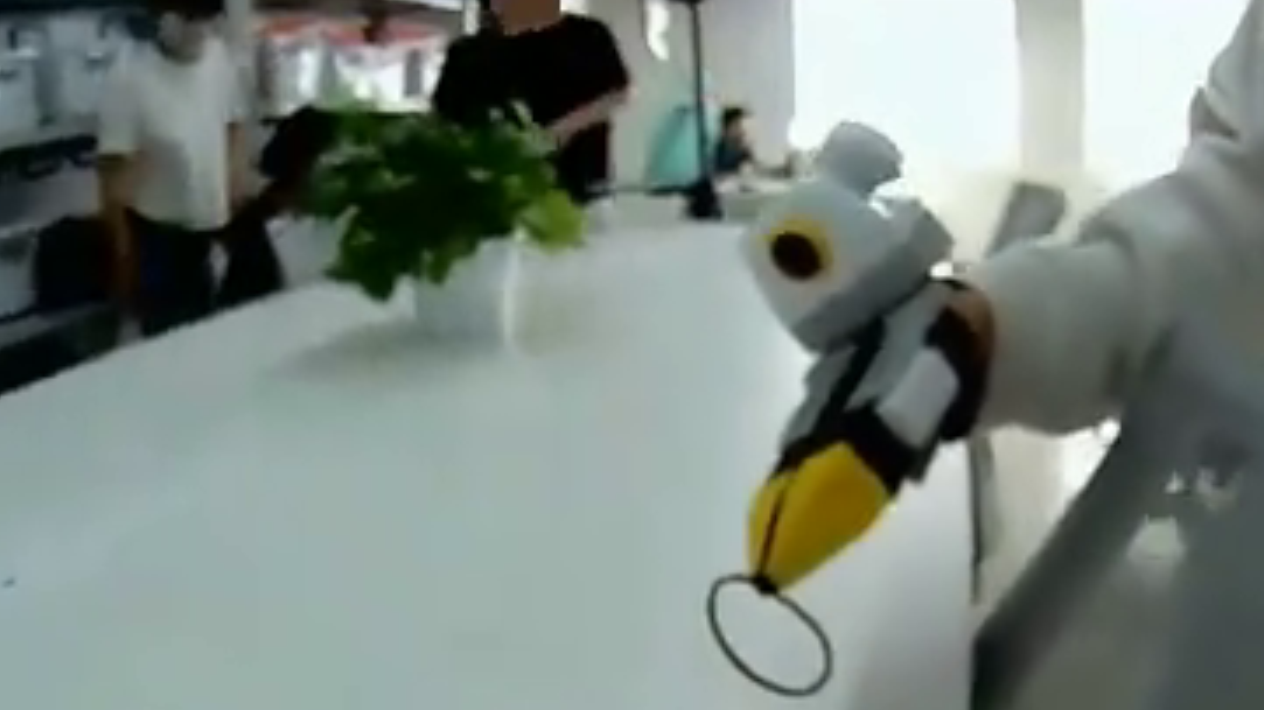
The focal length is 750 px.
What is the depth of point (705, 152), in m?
2.095
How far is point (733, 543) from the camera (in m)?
0.451
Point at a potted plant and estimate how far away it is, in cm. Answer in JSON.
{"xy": [432, 201], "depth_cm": 82.0}
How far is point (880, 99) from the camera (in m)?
4.481
